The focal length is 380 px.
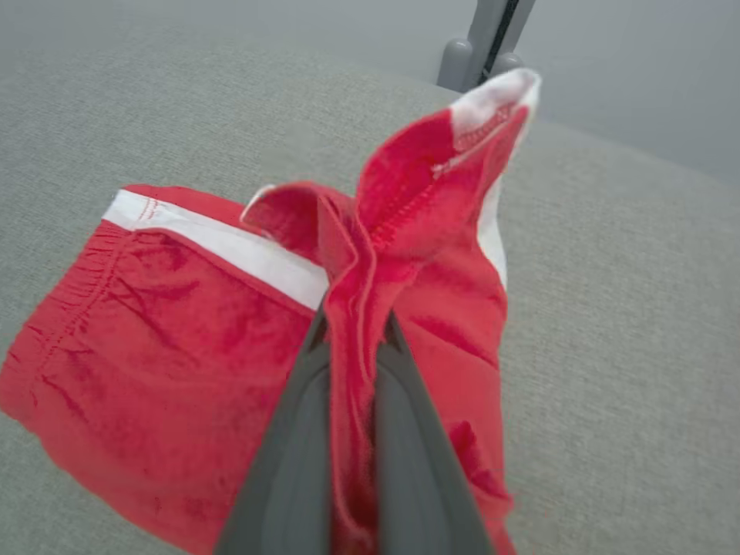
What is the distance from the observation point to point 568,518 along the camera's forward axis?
0.540 feet

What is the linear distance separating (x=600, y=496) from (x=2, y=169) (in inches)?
14.90

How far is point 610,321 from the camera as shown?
0.206 m

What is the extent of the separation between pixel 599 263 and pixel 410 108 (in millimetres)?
166

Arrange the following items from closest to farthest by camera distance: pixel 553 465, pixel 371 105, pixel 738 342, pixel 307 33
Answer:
pixel 553 465
pixel 738 342
pixel 371 105
pixel 307 33

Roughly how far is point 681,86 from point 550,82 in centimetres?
14.8

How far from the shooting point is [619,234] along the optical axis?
23.6 centimetres

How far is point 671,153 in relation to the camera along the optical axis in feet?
1.709

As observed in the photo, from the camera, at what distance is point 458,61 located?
0.509 metres

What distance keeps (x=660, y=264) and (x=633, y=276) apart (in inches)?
0.92

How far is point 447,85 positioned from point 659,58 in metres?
0.254

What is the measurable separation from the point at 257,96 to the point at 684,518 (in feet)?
1.126

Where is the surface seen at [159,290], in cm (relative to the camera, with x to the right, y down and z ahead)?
(-9.4, 0.5, 16.5)

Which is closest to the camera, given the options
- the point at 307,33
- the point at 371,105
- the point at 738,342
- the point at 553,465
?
the point at 553,465

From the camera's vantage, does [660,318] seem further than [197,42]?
No

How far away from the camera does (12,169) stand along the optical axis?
0.729 ft

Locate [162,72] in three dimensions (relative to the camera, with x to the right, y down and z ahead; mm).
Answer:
(-158, -156, 275)

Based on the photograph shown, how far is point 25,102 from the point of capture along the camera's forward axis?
0.824 feet

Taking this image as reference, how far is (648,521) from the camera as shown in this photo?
0.546ft

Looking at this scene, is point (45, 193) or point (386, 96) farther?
point (386, 96)

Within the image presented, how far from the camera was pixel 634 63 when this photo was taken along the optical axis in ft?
1.468

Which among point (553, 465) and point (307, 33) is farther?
point (307, 33)

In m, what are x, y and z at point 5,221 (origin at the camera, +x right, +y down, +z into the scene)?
(-0.213, -0.033, 0.206)
